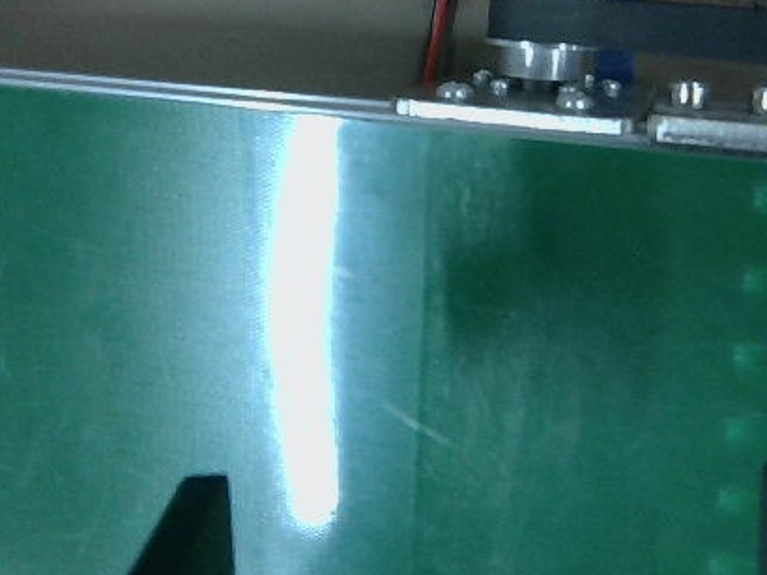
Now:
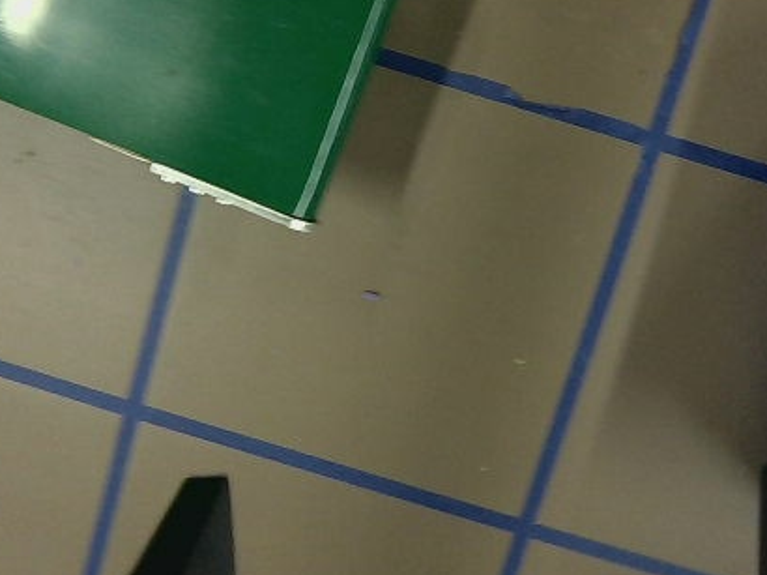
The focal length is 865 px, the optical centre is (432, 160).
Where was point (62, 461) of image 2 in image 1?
out of view
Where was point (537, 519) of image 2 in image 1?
out of view
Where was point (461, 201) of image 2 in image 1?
out of view
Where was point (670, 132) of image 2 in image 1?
out of view
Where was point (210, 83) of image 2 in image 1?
out of view
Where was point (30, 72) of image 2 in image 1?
out of view
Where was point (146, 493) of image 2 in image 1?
out of view
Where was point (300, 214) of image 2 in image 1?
out of view
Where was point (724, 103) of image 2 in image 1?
out of view
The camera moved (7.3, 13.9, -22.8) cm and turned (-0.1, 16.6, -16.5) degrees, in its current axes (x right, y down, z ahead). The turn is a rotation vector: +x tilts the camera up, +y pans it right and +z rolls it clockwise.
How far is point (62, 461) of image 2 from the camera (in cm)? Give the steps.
In image 1: out of view, so can't triangulate
Depth by eye ~ 51.8 cm
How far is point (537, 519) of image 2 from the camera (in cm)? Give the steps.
In image 1: out of view, so can't triangulate
Depth by eye ~ 50.9 cm
